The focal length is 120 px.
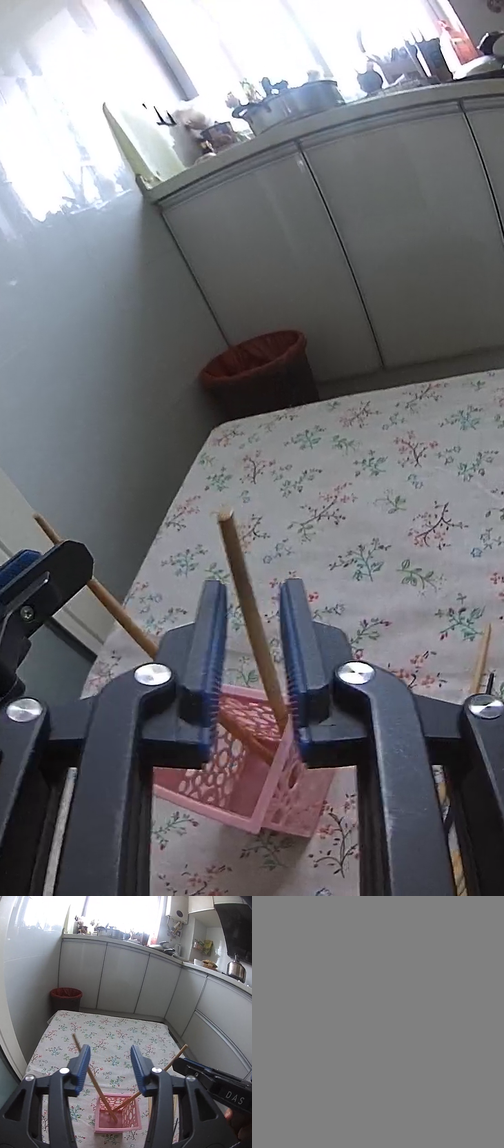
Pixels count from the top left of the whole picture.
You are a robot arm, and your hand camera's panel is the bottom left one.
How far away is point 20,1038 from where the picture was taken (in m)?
0.399

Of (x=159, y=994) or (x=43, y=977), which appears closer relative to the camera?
(x=43, y=977)

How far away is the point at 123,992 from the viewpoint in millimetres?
1112

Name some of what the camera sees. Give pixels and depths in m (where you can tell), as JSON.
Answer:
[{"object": "pink perforated basket", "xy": [118, 1116]}, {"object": "floral cloth", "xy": [115, 1036], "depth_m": 0.493}, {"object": "red liner", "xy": [65, 991], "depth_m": 0.904}]

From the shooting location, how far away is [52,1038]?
0.372 metres

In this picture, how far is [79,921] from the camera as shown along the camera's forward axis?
0.984 meters

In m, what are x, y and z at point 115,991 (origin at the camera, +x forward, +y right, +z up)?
(1.093, -0.093, 0.281)

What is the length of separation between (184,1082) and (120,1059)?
0.338 meters

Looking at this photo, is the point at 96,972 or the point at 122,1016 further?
the point at 122,1016

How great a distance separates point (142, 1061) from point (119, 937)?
44.19 inches

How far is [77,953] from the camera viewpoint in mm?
823

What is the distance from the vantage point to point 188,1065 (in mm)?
124

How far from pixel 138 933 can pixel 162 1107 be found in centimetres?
172.6

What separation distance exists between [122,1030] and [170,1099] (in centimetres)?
48.7

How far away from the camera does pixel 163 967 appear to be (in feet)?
3.458

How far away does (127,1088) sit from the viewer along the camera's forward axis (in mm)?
306

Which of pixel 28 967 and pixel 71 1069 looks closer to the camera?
pixel 71 1069

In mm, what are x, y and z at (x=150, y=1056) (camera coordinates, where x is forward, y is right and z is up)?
(445, 98, -134)
